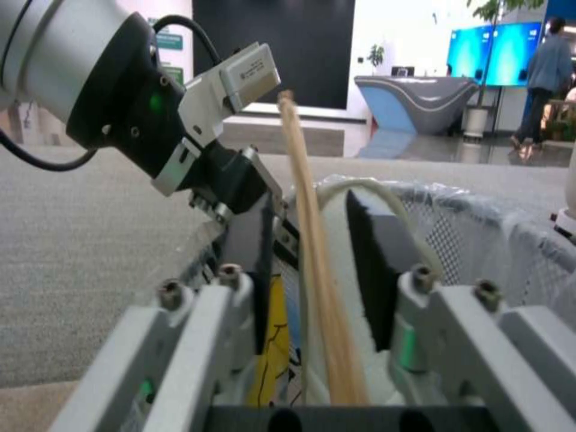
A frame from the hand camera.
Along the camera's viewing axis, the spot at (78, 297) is 30 inches out.
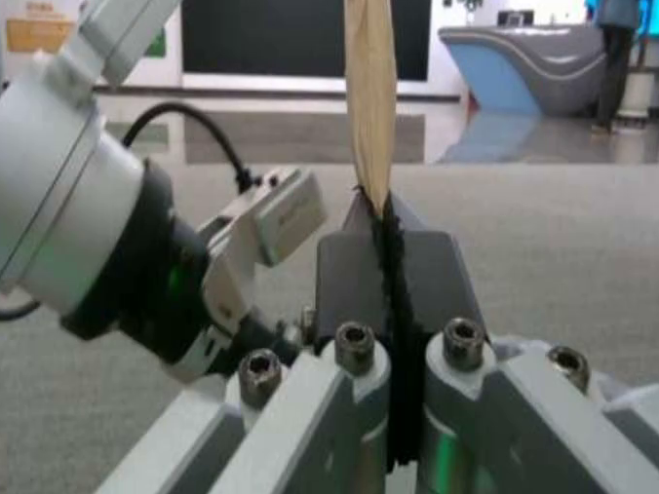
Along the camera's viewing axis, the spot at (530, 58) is 179 inches out.
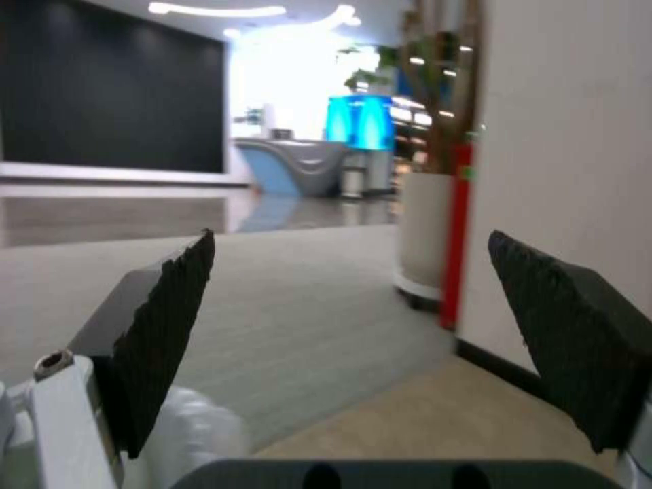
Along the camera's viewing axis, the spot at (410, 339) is 54 inches out.
